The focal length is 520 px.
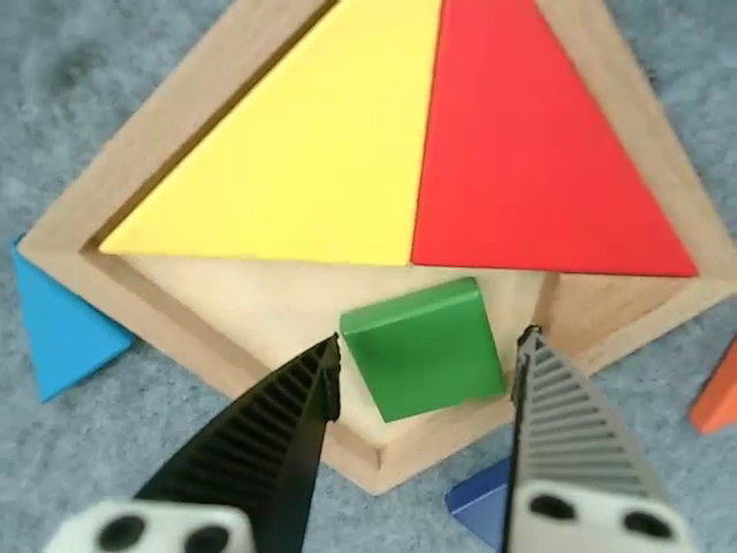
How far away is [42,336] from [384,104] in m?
0.098

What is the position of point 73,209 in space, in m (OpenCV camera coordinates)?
(-0.062, -0.014, 0.109)

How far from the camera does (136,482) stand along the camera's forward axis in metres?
0.169

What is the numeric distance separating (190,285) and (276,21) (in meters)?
0.064

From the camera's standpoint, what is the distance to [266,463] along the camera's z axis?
89 mm

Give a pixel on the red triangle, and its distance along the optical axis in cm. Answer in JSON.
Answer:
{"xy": [518, 160], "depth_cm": 10.5}

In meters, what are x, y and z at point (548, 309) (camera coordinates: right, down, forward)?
(0.044, 0.008, 0.128)

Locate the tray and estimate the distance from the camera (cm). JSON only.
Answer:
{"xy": [150, 145], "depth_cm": 10.2}

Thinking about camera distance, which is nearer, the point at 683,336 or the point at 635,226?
the point at 635,226

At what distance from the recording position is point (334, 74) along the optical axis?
0.096 m

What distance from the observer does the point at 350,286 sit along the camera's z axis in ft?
0.421

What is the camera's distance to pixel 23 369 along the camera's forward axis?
14.2cm

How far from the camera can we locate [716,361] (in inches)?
5.88

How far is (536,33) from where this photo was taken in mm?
93

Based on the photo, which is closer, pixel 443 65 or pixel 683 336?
pixel 443 65

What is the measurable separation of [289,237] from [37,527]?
0.498ft

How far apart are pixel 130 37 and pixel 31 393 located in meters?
0.104

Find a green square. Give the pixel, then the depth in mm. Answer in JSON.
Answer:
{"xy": [424, 363], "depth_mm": 131}

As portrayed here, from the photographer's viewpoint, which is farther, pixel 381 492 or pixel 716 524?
pixel 716 524

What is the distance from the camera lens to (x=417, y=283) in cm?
12.9
